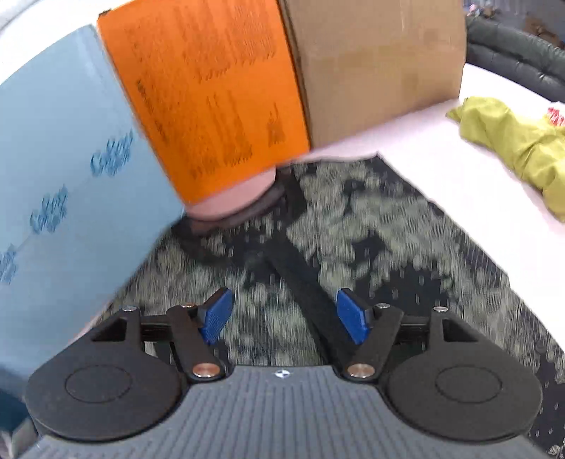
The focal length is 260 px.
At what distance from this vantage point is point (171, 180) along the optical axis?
11.91 inches

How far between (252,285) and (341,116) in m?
0.264

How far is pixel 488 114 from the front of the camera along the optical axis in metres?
0.295

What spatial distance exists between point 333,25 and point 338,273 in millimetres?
293

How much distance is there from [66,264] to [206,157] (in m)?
0.207

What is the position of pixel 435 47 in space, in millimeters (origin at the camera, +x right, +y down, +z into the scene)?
(266, -321, 321)

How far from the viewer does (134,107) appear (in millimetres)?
230

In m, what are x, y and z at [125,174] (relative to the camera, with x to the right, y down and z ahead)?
(-0.159, -0.057, 0.228)

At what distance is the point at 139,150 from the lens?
0.760 ft

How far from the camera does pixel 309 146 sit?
0.366 meters

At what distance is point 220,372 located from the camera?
0.201 feet

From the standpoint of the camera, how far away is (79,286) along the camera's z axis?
0.222 meters

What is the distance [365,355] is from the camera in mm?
67

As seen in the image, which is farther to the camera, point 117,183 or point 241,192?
point 241,192

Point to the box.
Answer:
(371,64)

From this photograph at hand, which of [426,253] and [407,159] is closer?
[426,253]

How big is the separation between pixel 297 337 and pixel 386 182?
0.203 m

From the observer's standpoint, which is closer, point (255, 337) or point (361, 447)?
point (361, 447)
